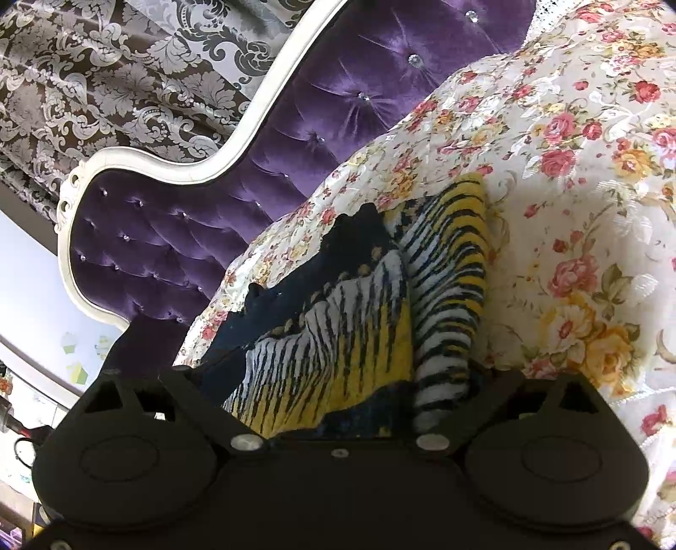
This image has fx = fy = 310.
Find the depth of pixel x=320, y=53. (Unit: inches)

~13.0 inches

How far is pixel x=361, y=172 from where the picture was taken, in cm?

~33.8 centimetres

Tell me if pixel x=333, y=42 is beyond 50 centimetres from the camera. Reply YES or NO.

NO

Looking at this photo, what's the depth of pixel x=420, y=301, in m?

~0.127 metres

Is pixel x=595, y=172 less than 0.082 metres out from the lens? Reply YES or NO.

NO

